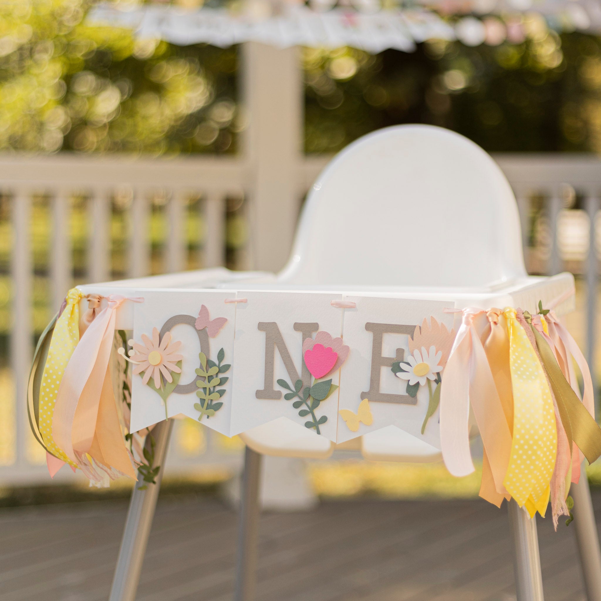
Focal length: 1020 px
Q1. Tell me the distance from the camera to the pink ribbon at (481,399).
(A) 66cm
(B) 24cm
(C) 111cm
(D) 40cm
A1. (C) 111cm

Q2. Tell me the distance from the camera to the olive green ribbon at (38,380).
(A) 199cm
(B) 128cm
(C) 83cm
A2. (B) 128cm

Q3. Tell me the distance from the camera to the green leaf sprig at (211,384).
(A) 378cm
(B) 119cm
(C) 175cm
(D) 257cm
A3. (B) 119cm

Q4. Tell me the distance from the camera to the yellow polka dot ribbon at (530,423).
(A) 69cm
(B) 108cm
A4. (B) 108cm

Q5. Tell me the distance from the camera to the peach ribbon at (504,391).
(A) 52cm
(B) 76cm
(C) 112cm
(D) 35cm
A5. (C) 112cm

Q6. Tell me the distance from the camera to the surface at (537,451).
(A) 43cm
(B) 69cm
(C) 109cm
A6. (C) 109cm

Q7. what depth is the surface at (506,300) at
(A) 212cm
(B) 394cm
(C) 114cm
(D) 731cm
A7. (C) 114cm

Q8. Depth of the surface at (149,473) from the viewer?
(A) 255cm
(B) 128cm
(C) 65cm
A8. (B) 128cm

